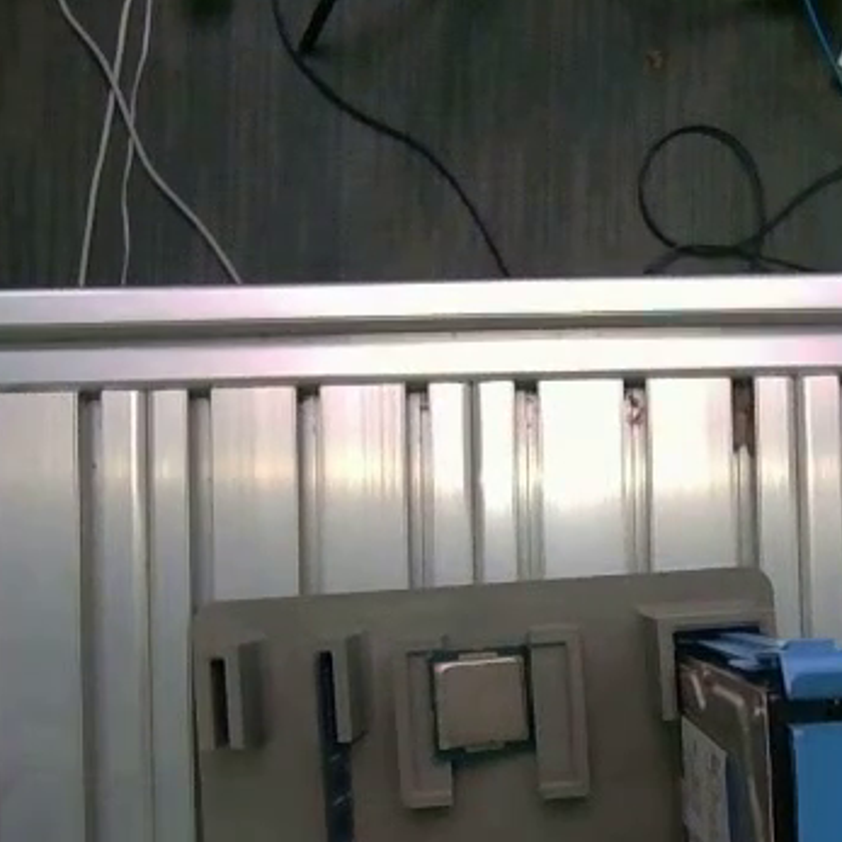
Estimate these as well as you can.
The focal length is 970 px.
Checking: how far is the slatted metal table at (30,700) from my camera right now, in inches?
~14 in
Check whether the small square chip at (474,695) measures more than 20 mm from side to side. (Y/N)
Y
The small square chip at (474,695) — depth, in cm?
~33 cm
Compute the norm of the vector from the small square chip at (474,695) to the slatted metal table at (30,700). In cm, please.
~16 cm
